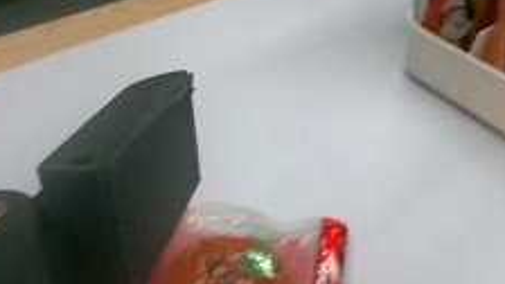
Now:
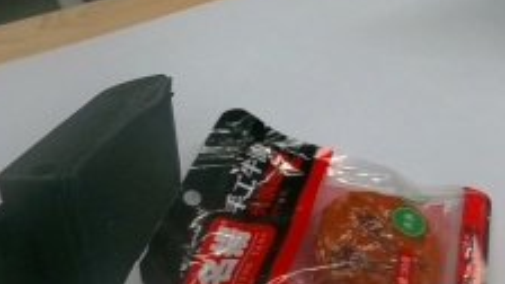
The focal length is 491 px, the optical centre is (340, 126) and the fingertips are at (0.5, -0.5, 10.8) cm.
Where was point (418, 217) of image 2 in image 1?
[268, 256]
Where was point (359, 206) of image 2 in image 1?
[209, 252]
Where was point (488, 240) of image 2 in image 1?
[341, 271]
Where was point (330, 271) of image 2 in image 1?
out of view
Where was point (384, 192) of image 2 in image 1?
[237, 235]
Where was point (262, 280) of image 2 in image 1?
out of view
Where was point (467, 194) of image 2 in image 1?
[324, 226]
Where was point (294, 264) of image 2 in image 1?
out of view
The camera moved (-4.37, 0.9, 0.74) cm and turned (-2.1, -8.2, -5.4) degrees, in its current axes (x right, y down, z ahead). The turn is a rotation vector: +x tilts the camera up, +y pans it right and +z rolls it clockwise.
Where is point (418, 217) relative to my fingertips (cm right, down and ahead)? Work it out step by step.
In image 1: (268, 256)
Lens distortion: small
Corrected for the turn = (268, 256) rotated by (2.1, 8.2, 5.4) degrees = (328, 232)
Shift in x = 328 − 418 = -90 px
Pixels from centre = 328 − 340 = -12 px
Depth = (focal length × move right − pixels from centre × move ahead) ÷ shift = (491 × (-4.37) − (-12) × 0.74) ÷ (-90) = (-2145.67 − (-8.88)) ÷ (-90) = -2136.79 ÷ (-90) = 23.7 cm
Right of the camera = (x − centre x) × depth ÷ focal length = (418 − 340) × 23.7 ÷ 491 = 3.8 cm
Down from the camera = (y − centre y) × depth ÷ focal length = (217 − 126) × 23.7 ÷ 491 = 4.4 cm
Offset = (right, down, depth) − fingertips = (3.8, 4.4, 23.7) − (0.5, -0.5, 10.8) = (3.3, 4.9, 12.9) cm
Between the fingers? no
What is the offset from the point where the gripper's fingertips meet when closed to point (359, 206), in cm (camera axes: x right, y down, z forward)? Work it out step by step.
In image 1: (209, 252)
Lens distortion: small
Corrected for the turn = (209, 252) rotated by (2.1, 8.2, 5.4) degrees = (273, 221)
Shift in x = 273 − 359 = -86 px
Pixels from centre = 273 − 340 = -67 px
Depth = (focal length × move right − pixels from centre × move ahead) ÷ shift = (491 × (-4.37) − (-67) × 0.74) ÷ (-86) = (-2145.67 − (-49.58)) ÷ (-86) = -2096.09 ÷ (-86) = 24.4 cm
Right of the camera = (x − centre x) × depth ÷ focal length = (359 − 340) × 24.4 ÷ 491 = 0.9 cm
Down from the camera = (y − centre y) × depth ÷ focal length = (206 − 126) × 24.4 ÷ 491 = 4.0 cm
Offset = (right, down, depth) − fingertips = (0.9, 4.0, 24.4) − (0.5, -0.5, 10.8) = (0.4, 4.5, 13.6) cm
Between the fingers? no
